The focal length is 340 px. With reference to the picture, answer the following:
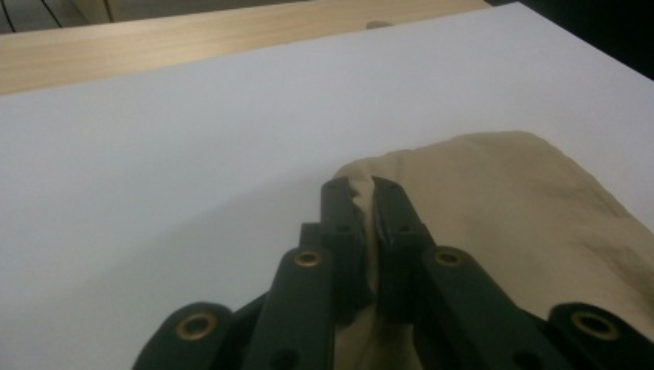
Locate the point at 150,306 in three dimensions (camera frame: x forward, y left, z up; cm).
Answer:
(13.9, 7.4, -5.0)

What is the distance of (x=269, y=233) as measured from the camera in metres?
0.17

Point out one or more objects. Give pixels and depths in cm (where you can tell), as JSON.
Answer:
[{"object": "cloth", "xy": [494, 201]}, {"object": "table", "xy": [193, 145], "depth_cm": 19.5}]

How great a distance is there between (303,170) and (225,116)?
0.06 meters

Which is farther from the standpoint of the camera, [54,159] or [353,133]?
[353,133]

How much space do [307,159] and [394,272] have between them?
13.5 centimetres

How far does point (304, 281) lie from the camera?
0.213 feet

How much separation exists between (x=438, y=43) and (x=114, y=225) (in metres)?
0.33

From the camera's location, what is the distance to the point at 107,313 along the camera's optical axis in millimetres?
133

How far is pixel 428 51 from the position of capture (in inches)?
12.92

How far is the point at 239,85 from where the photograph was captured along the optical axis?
23.6 centimetres

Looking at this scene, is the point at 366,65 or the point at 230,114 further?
the point at 366,65

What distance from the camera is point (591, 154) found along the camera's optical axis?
279mm

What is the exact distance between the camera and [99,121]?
19.1cm

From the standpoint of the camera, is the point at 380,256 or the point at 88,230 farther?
the point at 88,230

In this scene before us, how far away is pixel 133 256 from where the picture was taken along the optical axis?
149 millimetres

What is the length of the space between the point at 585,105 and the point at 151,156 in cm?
38.7

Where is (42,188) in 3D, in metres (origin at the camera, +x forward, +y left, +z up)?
(0.159, 0.136, -0.002)
